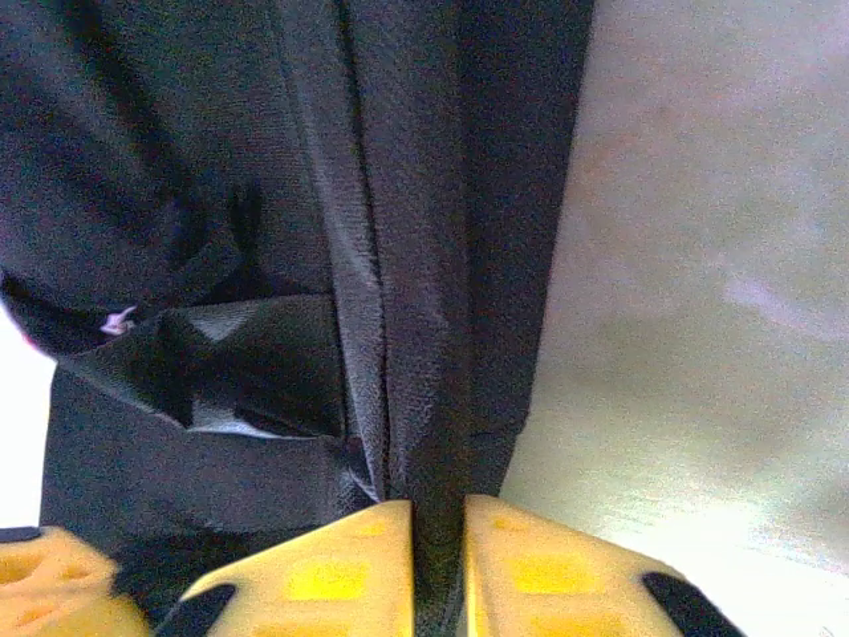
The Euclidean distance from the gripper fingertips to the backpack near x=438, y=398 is 2.4 cm.
